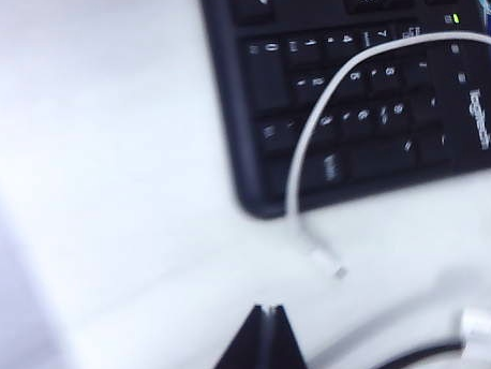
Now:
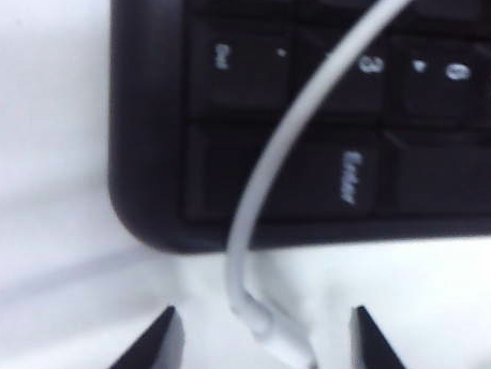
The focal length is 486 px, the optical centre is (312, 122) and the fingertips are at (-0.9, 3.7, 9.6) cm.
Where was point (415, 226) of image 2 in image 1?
[367, 184]
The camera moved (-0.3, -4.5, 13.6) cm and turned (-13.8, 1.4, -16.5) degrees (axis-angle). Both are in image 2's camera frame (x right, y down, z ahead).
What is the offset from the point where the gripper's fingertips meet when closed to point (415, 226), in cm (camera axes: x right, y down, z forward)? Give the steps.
In image 1: (367, 184)
Lens distortion: small
With the camera's turn undone = (367, 184) rotated by (13.8, -1.4, 16.5) degrees = (352, 79)
Disparity in y = 79 − 226 = -147 px
Pixels from centre = 79 − 122 = -43 px
Depth = (focal length × move down − pixels from centre × move ahead) ÷ disparity = (486 × (-4.5) − (-43) × 13.6) ÷ (-147) = (-2187 − (-584.8)) ÷ (-147) = -1602.2 ÷ (-147) = 10.9 cm
Right of the camera = (x − centre x) × depth ÷ focal length = (415 − 312) × 10.9 ÷ 486 = 2.3 cm
Down from the camera = (y − centre y) × depth ÷ focal length = (226 − 122) × 10.9 ÷ 486 = 2.3 cm
From the fingertips = (right, down, depth) − fingertips = (2.3, 2.3, 10.9) − (-0.9, 3.7, 9.6) = (3.2, -1.4, 1.3) cm
Between the fingers? no
